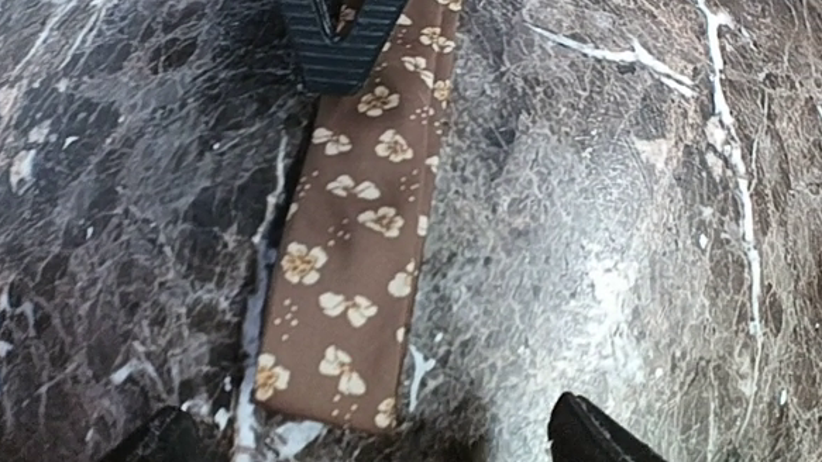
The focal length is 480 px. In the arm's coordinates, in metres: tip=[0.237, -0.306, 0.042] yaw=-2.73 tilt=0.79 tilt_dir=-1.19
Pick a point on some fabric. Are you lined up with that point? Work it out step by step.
Fabric: pixel (334, 344)
Spot straight below the gripper: (374, 426)
Offset right in the image ≈ -0.009 m
Offset up in the image ≈ 0.020 m
Image right, in the arm's axes = (cos(yaw), sin(yaw)) = (cos(-2.73), sin(-2.73)) = (-0.916, -0.400)
Image up, in the arm's axes = (-sin(yaw), cos(yaw)) = (0.400, -0.916)
Move = offset right × image right + offset up × image up = -0.009 × (-0.916, -0.400) + 0.020 × (0.400, -0.916) = (0.016, -0.015) m
Target = tip + move = (0.237, -0.306) + (0.016, -0.015) = (0.253, -0.321) m
Length of the move = √(0.016² + (-0.015)²) = 0.022 m
Lined up (within 0.02 m)? 0.022 ≥ 0.02, so no
